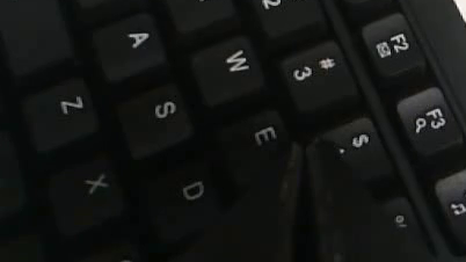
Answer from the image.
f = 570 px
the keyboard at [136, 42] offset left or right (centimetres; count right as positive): -3.8
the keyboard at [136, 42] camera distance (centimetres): 13.3
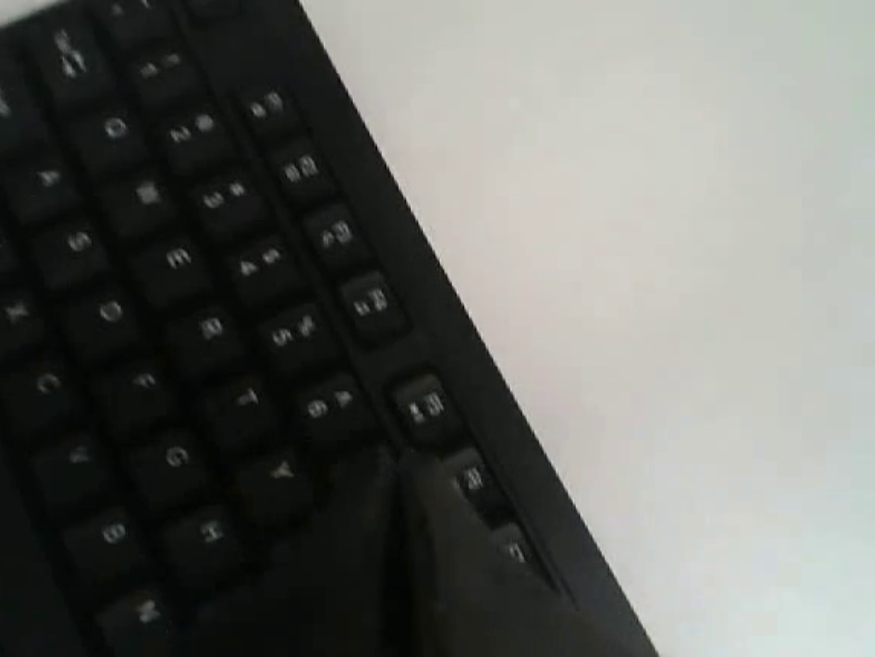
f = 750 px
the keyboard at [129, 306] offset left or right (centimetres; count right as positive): -6.0
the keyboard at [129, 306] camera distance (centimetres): 17.3
